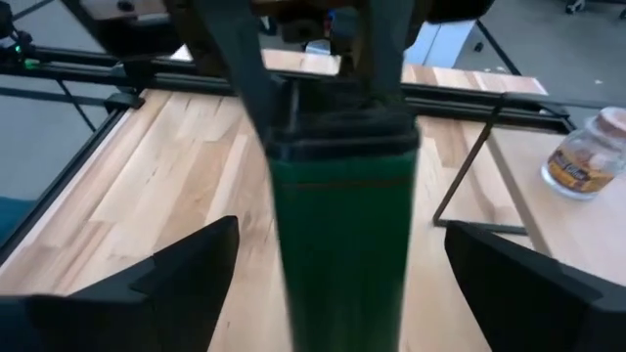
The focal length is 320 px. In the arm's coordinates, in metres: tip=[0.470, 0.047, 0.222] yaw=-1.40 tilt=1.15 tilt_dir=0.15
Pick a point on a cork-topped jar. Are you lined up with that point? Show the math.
Cork-topped jar: pixel (585, 162)
Going straight down, the gripper lands: below the picture
Offset right in the picture ≈ 0.183 m
Offset up in the picture ≈ 0.100 m
Picture right, in the arm's axes = (cos(yaw), sin(yaw)) = (cos(-1.40), sin(-1.40)) = (0.170, -0.985)
Picture up, in the arm's axes = (-sin(yaw), cos(yaw)) = (0.985, 0.170)
Move = offset right × picture right + offset up × picture up = 0.183 × (0.170, -0.985) + 0.100 × (0.985, 0.170) = (0.130, -0.163) m
New position = tip + move = (0.470, 0.047) + (0.130, -0.163) = (0.600, -0.116) m
Distance to move = √(0.130² + (-0.163)²) = 0.208 m
Lined up (within 0.02 m)? 0.208 ≥ 0.02, so no
